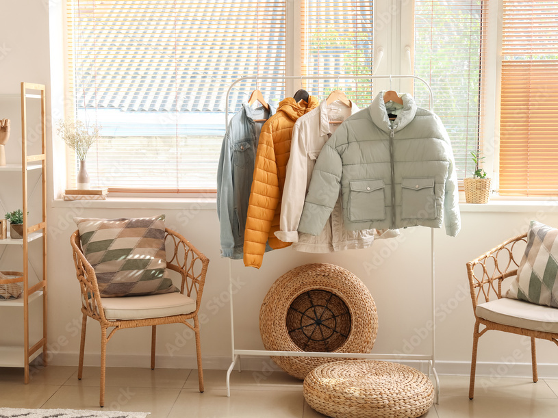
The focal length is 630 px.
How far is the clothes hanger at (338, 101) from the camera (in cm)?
304.7
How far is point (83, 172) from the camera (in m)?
3.611
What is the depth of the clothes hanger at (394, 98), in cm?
302.7
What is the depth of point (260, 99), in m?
3.193
